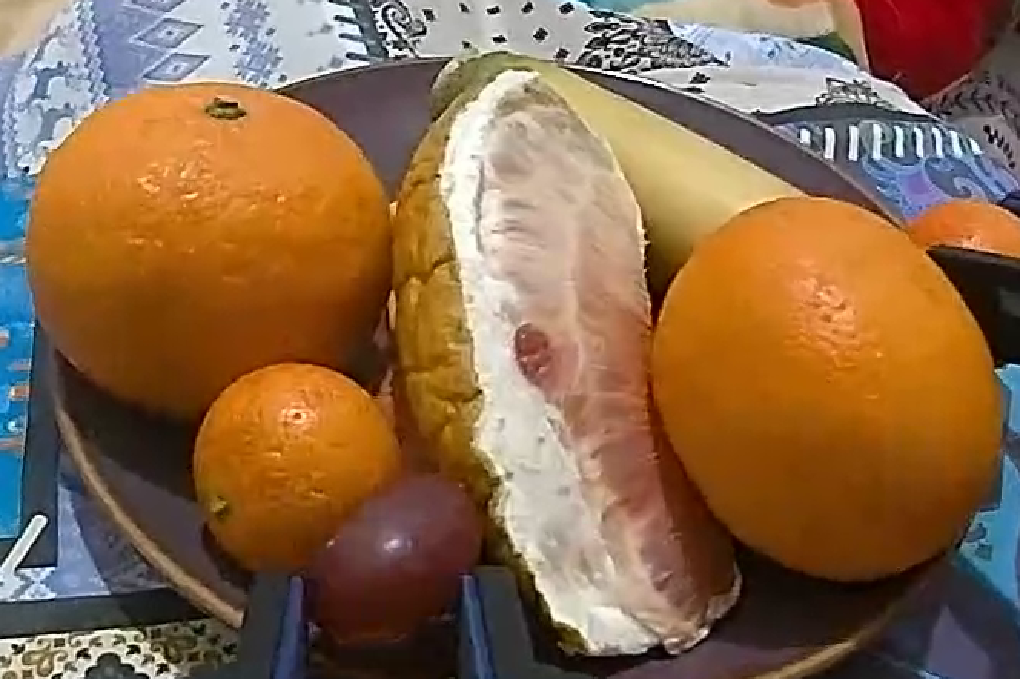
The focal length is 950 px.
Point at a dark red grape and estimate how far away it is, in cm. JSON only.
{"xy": [392, 561], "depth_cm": 12.0}
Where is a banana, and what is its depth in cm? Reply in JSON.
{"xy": [690, 168], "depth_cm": 19.2}
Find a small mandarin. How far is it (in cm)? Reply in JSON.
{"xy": [297, 460], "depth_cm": 13.2}
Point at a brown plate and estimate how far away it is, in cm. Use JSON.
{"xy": [137, 484], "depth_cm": 15.5}
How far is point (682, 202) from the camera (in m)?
0.188
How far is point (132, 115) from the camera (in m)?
0.155
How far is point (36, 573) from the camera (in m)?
0.160
